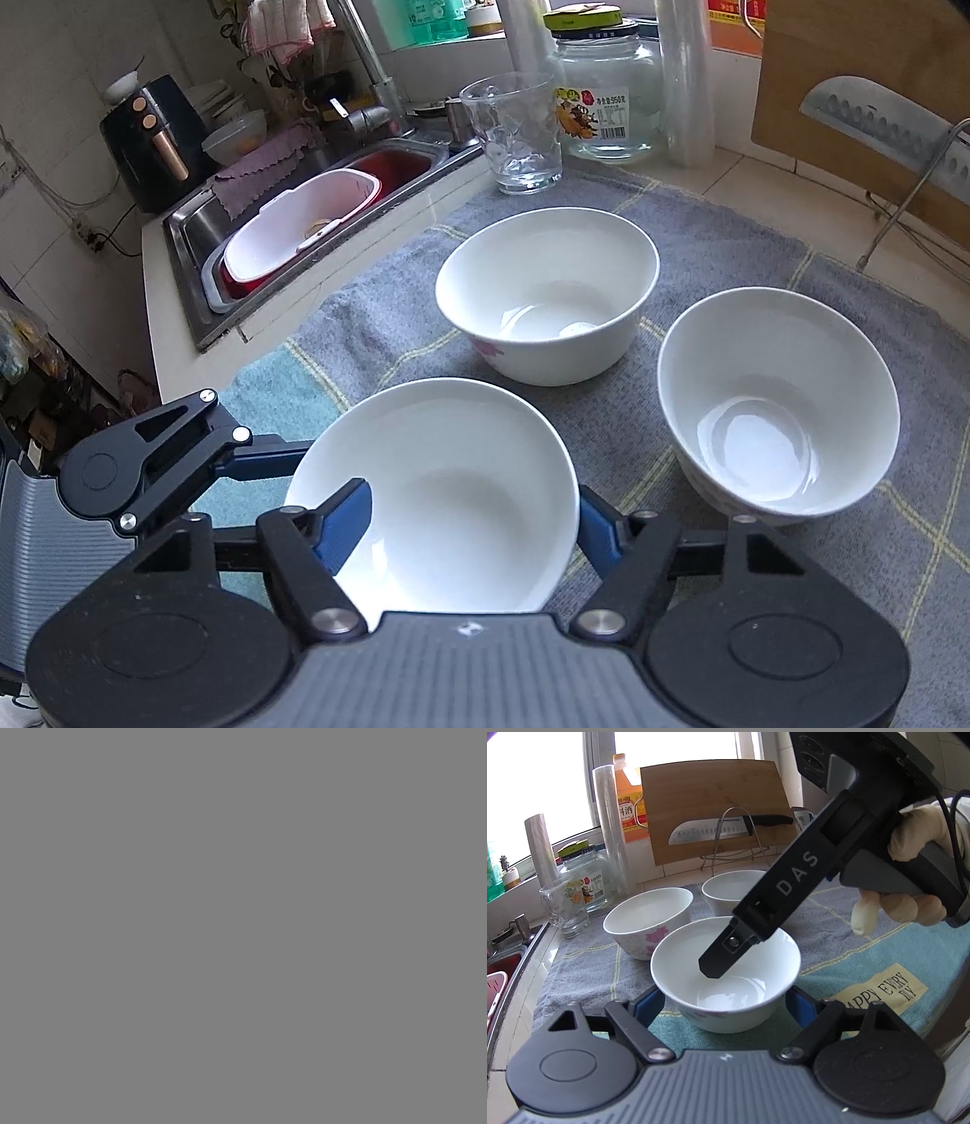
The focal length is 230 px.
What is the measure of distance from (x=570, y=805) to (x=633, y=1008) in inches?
29.00

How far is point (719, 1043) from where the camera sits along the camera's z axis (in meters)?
0.16

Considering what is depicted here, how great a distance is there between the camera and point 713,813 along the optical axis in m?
0.46

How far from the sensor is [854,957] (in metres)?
0.22

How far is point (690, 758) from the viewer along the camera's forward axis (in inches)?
22.24

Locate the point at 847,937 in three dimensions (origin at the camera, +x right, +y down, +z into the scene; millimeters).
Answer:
(151, 5, 256)

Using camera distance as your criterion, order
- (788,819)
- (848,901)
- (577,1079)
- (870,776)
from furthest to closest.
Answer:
(788,819), (848,901), (870,776), (577,1079)

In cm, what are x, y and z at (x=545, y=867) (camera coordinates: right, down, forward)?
(-40.9, -15.0, 36.2)

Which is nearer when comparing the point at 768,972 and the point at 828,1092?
the point at 828,1092

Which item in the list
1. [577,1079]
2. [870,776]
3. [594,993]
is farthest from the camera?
[594,993]

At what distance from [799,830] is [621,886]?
49.6 centimetres

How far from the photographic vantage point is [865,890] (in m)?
0.13

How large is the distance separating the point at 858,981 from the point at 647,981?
0.22 m

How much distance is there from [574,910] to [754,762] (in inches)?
22.02

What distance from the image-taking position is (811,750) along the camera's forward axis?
0.328 feet

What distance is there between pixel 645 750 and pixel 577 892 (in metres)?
0.54

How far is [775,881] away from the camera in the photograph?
0.09 metres

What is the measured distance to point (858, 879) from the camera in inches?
4.83

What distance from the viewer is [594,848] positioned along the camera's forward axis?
1.319 ft

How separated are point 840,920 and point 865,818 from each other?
236mm

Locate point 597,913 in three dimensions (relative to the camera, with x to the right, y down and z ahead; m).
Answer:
(-0.272, -0.043, 0.407)

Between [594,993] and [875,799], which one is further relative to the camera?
[594,993]

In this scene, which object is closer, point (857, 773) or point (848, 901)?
point (857, 773)
